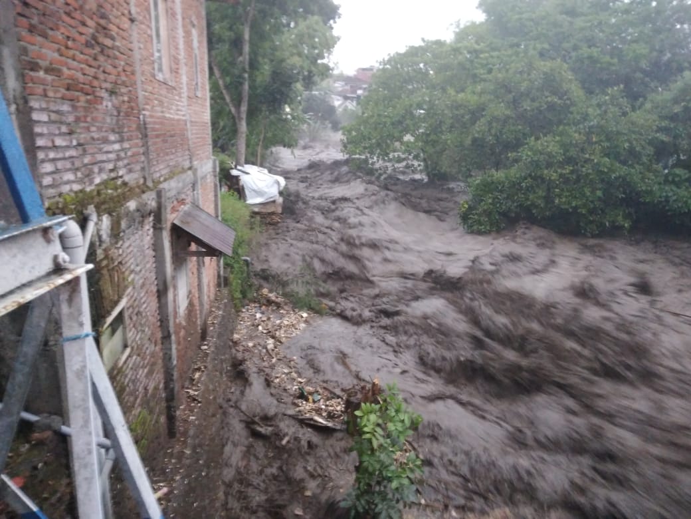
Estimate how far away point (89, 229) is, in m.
3.01
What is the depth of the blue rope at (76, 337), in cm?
202.0
